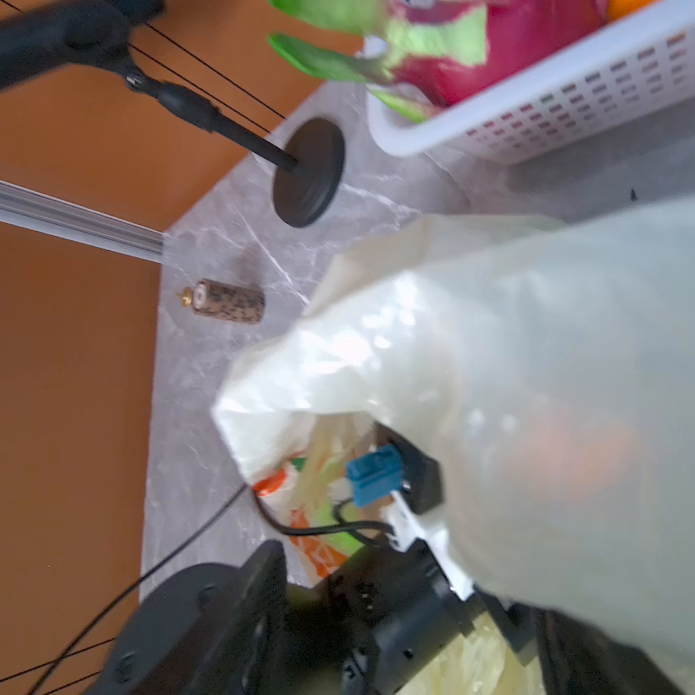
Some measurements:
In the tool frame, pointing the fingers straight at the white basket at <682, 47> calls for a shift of 0.12 m to the right and 0.12 m up.
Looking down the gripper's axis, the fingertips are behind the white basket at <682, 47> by 0.14 m.
